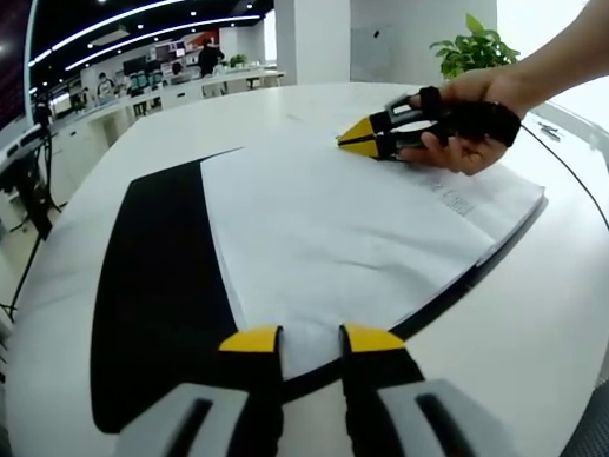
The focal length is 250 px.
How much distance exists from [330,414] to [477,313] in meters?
0.107

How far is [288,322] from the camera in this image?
0.130 meters

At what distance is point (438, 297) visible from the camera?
5.38 inches

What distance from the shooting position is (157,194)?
253 millimetres

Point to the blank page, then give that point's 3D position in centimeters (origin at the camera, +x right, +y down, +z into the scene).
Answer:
[332,226], at (2.2, -0.1, 18.9)

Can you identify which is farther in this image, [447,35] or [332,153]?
[447,35]

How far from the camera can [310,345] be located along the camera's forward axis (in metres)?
0.118

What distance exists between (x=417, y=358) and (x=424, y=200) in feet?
0.464

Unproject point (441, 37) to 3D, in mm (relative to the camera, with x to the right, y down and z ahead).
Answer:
(1500, -2086, 1798)

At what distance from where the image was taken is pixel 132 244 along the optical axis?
0.186 meters

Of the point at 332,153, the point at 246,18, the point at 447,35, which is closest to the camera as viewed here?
the point at 332,153

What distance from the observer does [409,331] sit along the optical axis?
0.122m

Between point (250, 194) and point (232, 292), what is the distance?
113 mm

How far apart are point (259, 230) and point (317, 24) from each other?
2979 millimetres

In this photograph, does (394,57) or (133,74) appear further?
(133,74)

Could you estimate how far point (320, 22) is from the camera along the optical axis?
2.091 m

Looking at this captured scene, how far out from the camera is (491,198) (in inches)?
7.80

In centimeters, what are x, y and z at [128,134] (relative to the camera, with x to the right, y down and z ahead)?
(-50.9, -25.9, 54.4)
